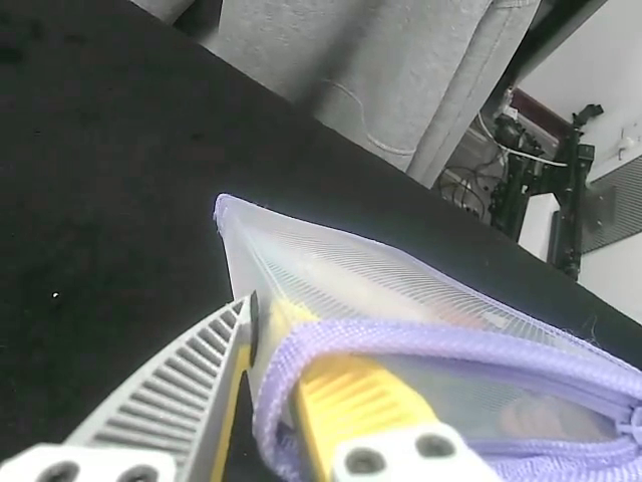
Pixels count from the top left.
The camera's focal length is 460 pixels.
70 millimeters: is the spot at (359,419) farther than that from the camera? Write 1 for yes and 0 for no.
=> 1
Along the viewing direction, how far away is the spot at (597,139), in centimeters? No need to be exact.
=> 204 centimeters
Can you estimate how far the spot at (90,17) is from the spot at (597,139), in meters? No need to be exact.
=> 2.21 meters
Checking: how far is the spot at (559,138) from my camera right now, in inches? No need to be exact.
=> 89 inches
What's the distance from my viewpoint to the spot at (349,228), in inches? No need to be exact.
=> 16 inches
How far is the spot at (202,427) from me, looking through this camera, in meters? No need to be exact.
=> 0.09 meters
